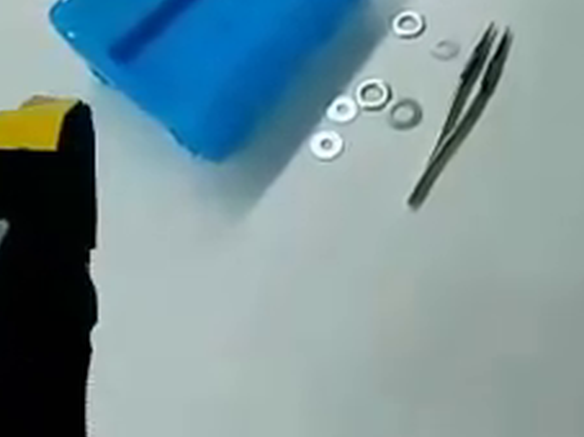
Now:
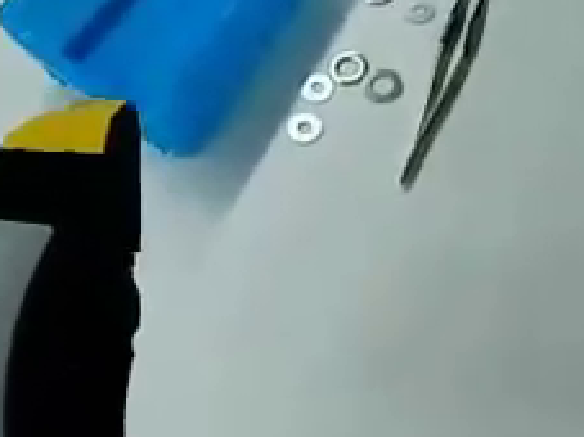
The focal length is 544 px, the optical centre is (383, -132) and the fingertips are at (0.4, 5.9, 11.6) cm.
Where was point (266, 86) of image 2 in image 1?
[294, 104]
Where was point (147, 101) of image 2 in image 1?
[183, 108]
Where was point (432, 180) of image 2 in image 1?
[443, 203]
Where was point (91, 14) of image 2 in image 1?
[137, 21]
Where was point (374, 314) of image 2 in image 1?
[373, 321]
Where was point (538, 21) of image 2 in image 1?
[561, 61]
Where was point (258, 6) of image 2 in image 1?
[294, 29]
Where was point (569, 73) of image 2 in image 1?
[582, 115]
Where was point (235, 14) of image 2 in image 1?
[272, 35]
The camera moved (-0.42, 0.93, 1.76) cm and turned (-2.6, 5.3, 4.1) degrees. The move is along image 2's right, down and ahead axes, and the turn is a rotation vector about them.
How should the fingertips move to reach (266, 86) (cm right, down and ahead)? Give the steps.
In image 1: (294, 104)
Lens distortion: too large to triangulate
Depth ≈ 25.0 cm
Right of the camera ≈ -5.8 cm
Down from the camera ≈ 10.8 cm
From the fingertips = (right, down, depth) − fingertips = (-5.8, 10.8, 25.0) − (0.4, 5.9, 11.6) = (-6.2, 4.9, 13.4) cm
Between the fingers? no
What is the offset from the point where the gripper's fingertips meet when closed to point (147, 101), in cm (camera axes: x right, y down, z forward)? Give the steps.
In image 1: (183, 108)
Lens distortion: too large to triangulate
Depth ≈ 18.8 cm
Right of the camera ≈ -9.4 cm
Down from the camera ≈ 9.3 cm
From the fingertips = (right, down, depth) − fingertips = (-9.4, 9.3, 18.8) − (0.4, 5.9, 11.6) = (-9.8, 3.4, 7.2) cm
Between the fingers? no
